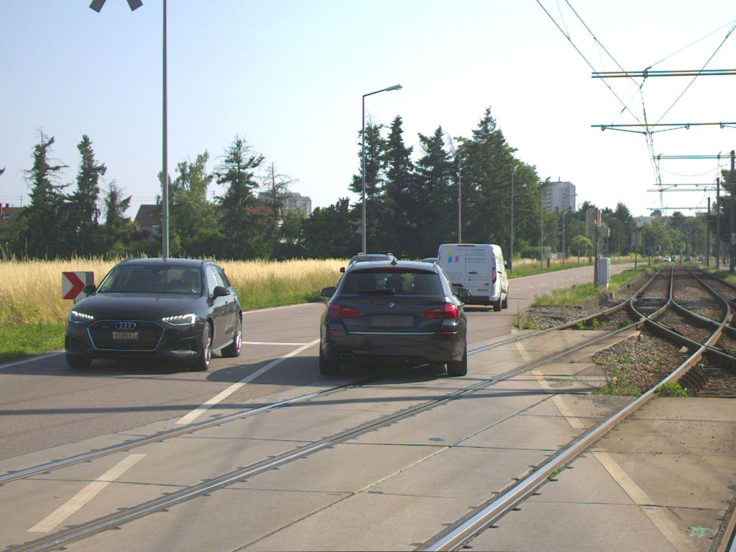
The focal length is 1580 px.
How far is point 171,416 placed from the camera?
14.8m

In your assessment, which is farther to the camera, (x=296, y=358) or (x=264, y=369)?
(x=296, y=358)

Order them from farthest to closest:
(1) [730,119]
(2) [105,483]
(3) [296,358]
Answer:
(1) [730,119] > (3) [296,358] > (2) [105,483]

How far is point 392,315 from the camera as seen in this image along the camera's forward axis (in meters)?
18.6

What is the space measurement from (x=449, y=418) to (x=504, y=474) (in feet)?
12.0

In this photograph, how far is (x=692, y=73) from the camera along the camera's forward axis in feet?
162

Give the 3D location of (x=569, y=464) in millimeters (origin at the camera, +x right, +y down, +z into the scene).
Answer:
(1471, 1369, 11504)

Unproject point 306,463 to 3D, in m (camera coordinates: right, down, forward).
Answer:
(-0.45, 1.36, 11.54)

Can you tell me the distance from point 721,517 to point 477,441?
12.4 feet

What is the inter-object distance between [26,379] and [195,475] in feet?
26.1

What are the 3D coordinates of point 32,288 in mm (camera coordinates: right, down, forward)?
(-6322, 226, 29782)

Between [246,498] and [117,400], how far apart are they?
6401 mm

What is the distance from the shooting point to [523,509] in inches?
376

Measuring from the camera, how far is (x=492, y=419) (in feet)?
48.3

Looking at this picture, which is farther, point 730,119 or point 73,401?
point 730,119

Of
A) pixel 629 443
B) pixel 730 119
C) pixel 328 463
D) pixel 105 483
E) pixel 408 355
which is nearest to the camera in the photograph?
pixel 105 483

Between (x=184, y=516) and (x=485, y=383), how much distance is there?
974cm

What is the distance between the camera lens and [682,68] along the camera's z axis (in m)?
49.7

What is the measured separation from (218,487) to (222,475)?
1.28 ft

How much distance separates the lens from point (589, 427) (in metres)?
14.1

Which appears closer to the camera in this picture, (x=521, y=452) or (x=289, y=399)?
(x=521, y=452)

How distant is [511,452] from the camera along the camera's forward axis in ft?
39.9

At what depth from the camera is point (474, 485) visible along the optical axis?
1046 centimetres
